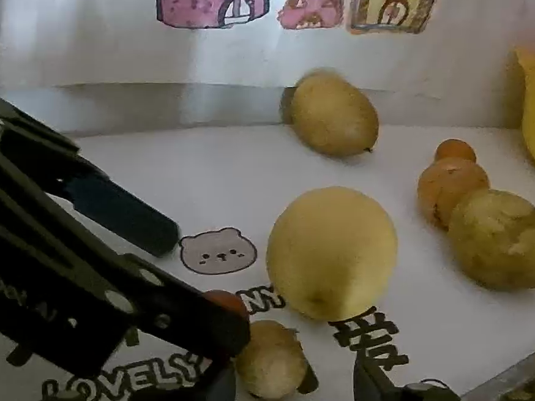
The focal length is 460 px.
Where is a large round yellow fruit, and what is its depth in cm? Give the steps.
Location: (332, 246)
Endpoints: (307, 316), (354, 190)
Size in the image = √((354 - 307)² + (316 - 190)²) = 134 px
Real size ≈ 5.6 cm
Depth = focal length · real size / size in the image = 460 · 5.6 / 134 = 19.2 cm
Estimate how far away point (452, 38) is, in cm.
34.8
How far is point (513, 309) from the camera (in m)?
0.23
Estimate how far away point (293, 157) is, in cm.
30.7
